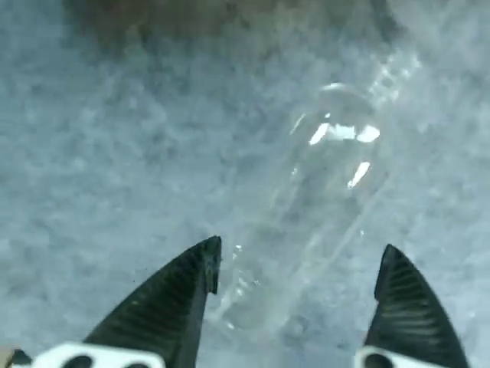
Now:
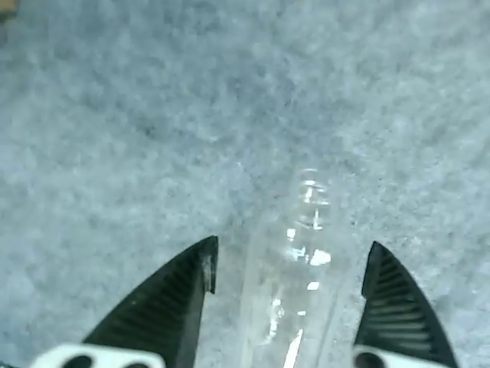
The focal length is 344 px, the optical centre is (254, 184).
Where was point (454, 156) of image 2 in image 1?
out of view
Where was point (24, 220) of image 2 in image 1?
[428, 176]
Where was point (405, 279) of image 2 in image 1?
on the gripper
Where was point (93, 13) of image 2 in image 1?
out of view
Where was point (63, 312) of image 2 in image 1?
[441, 287]
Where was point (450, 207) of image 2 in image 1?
out of view
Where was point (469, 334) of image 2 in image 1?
out of view
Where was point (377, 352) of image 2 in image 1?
on the gripper
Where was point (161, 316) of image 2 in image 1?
on the gripper
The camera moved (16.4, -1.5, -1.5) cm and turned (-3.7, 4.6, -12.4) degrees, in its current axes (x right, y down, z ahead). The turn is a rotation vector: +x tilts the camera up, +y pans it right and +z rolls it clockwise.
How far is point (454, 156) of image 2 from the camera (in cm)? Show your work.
In image 1: out of view, so can't triangulate
Depth ≈ 13.3 cm
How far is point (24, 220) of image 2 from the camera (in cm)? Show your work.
In image 1: (428, 176)
Lens distortion: small
Corrected for the turn = (428, 176) rotated by (3.7, -4.6, 12.4) degrees = (395, 188)
Parallax in x = 395 - 24 = 371 px
Pixels from centre = 395 - 254 = 141 px
Depth = (focal length · move right - pixels from centre · move ahead) / parallax = (344 · 16.4 - 141 · (-1.5)) / 371 = (5641.6 - (-211.5)) / 371 = 5853.1 / 371 = 15.8 cm
